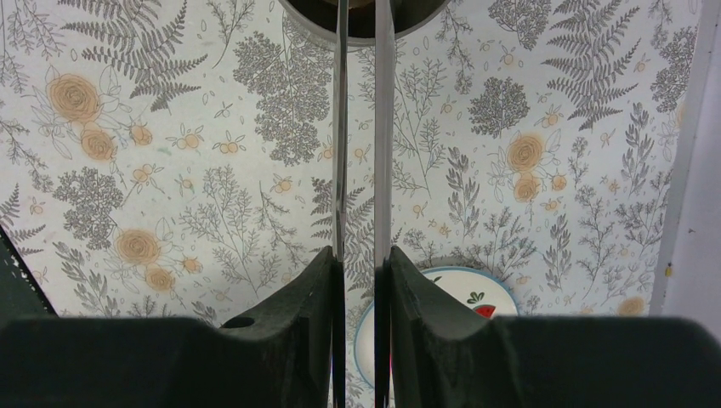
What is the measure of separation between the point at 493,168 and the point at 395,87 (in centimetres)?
13.6

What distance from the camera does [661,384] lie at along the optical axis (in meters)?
0.03

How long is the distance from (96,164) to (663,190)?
60.7cm

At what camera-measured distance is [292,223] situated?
383 millimetres

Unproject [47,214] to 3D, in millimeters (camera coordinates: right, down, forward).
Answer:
(-303, 6, 347)

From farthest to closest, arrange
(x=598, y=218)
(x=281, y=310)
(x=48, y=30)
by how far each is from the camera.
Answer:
(x=598, y=218), (x=48, y=30), (x=281, y=310)

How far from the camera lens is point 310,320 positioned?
75 millimetres

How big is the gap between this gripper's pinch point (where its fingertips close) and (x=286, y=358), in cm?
10.2

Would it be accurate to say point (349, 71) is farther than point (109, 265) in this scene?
No

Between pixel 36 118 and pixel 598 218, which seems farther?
pixel 598 218

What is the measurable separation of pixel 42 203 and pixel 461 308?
0.42m

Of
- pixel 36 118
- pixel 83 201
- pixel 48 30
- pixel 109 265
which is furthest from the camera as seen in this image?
pixel 109 265

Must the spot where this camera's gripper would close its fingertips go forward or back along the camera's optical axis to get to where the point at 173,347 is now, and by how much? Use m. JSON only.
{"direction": "back", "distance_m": 0.117}

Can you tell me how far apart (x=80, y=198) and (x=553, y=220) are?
0.49 m

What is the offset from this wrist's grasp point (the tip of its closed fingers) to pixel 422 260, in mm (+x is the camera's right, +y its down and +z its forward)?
(67, 41, 271)

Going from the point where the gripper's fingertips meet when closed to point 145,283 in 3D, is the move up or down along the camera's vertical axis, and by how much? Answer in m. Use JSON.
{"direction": "down", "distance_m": 0.062}

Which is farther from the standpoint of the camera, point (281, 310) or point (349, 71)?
point (349, 71)

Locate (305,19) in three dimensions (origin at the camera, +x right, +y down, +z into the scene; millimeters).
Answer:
(-28, -91, 176)

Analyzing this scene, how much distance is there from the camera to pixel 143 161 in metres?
0.34

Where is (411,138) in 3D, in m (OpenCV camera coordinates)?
(0.047, -0.069, 0.366)

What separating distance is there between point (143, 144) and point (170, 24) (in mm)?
109

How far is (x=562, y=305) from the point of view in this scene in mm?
474

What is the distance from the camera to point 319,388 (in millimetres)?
76

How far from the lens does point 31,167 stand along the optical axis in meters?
0.33

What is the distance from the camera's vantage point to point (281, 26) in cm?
31.4

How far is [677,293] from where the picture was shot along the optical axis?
48.5 cm

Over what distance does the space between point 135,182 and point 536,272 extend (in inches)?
17.83
